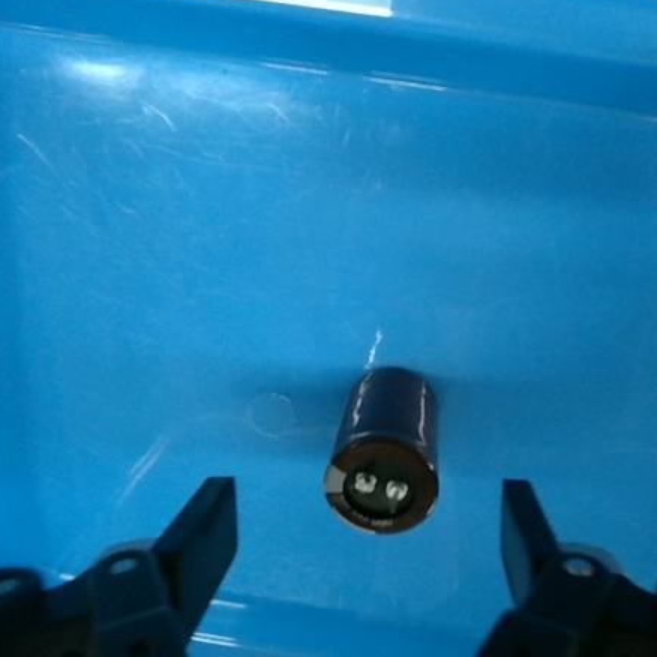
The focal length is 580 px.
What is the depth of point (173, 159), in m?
0.17
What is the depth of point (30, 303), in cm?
18.5
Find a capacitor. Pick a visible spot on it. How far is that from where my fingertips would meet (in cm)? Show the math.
Where the fingertips would meet: pixel (367, 523), depth ≈ 16.4 cm
Capacitor: pixel (384, 452), depth ≈ 15.0 cm
Forward = object depth - fingertip depth = 15.0 - 16.4 = -1.4 cm
Right of the fingertips ≈ 0.5 cm
Down from the fingertips ≈ -2.4 cm
Straight-line distance = sqrt(forward^2 + right^2 + down^2) = sqrt((-1.4)^2 + 0.5^2 + (-2.4)^2) = 2.8 cm
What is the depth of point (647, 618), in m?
0.10
